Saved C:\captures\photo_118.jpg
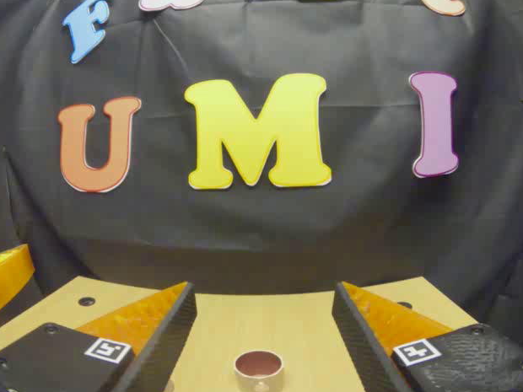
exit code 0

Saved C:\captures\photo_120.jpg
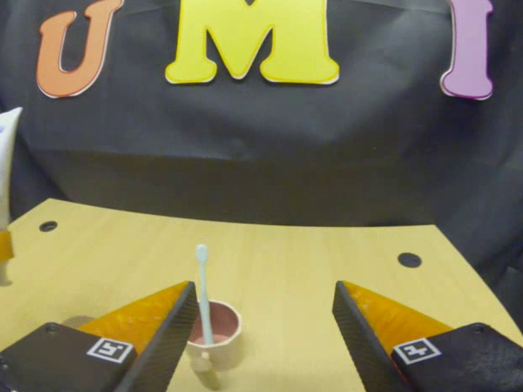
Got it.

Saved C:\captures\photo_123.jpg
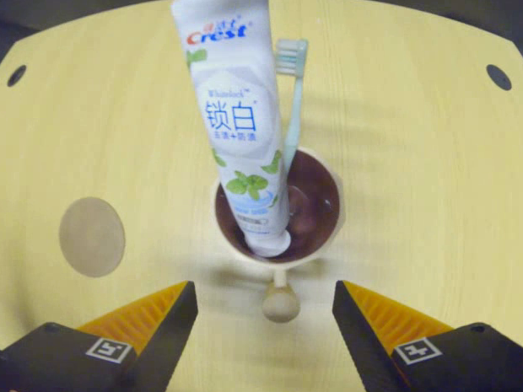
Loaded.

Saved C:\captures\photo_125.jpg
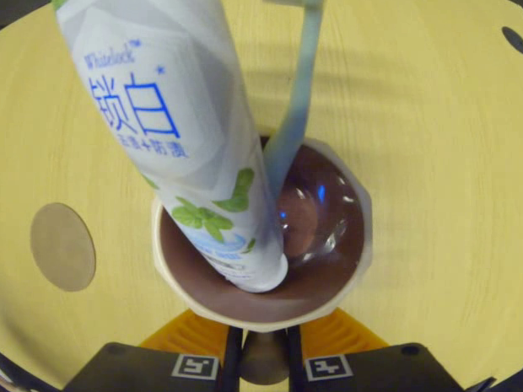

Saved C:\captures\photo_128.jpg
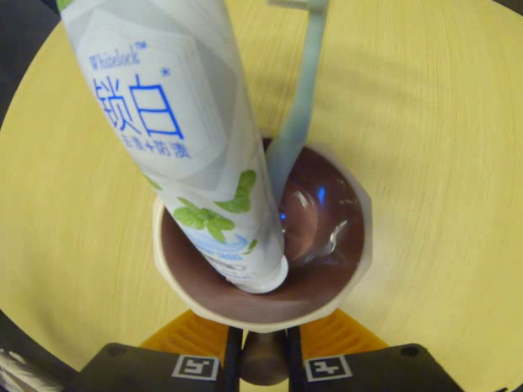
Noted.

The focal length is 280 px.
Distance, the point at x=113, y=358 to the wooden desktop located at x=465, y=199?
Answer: 264 mm
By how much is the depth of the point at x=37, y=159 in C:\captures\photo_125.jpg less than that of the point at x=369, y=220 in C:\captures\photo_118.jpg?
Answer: 429 mm
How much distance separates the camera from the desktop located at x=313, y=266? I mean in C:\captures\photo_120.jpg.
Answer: 478 mm
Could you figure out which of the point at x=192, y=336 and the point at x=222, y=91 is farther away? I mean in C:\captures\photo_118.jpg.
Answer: The point at x=222, y=91
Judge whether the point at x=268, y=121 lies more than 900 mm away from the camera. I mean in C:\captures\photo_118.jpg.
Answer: Nope
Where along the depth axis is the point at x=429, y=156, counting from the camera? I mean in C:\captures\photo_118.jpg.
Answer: 602 mm
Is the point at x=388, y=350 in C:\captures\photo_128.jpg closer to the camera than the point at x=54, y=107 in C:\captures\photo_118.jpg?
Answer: Yep
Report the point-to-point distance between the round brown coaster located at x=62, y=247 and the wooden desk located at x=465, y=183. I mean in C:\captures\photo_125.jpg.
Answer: 378 mm
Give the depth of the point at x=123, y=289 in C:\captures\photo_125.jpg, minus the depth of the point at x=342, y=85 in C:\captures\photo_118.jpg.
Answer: -401 mm
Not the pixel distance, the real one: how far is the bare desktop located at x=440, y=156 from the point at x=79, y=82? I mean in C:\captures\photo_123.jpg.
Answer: 491 mm
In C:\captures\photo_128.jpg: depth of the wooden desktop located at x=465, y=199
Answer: 194 mm
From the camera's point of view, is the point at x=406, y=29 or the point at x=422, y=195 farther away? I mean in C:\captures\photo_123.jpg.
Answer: The point at x=406, y=29
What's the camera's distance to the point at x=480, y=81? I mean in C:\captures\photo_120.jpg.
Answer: 402 mm
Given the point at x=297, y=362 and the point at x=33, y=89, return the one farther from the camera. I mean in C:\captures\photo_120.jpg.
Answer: The point at x=33, y=89
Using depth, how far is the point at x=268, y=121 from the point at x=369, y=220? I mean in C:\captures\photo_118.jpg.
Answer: 369 mm
